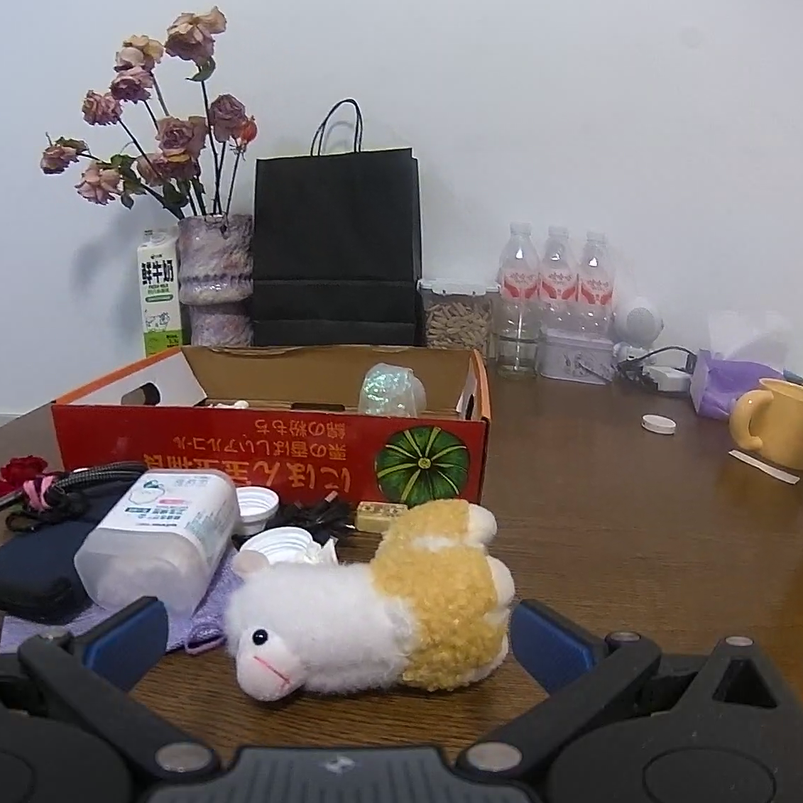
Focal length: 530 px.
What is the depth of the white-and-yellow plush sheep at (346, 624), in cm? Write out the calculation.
True span ≈ 11.2 cm
Edge pixels: (235, 659), (511, 575)
Span in the image = √((511 − 235)² + (659 − 575)²) = 288 px
Depth = focal length × true span ÷ span in the image = 530 × 11.2 ÷ 288 = 20.6 cm
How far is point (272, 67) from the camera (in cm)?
70.1
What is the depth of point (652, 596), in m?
0.256
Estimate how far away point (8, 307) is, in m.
1.023
